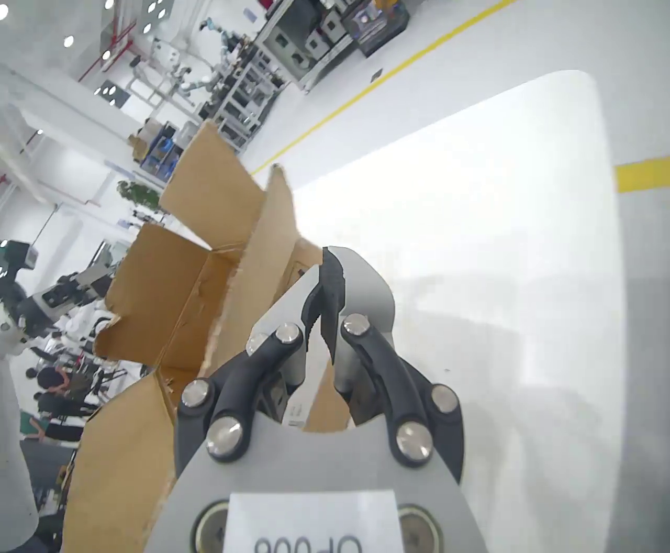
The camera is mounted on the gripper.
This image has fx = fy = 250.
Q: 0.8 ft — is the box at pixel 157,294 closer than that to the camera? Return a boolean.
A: false
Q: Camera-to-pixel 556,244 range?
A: approximately 0.7 ft
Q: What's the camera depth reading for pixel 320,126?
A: approximately 8.6 ft
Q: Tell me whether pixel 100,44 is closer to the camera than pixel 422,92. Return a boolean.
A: false
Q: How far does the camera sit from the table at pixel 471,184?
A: approximately 1.0 ft
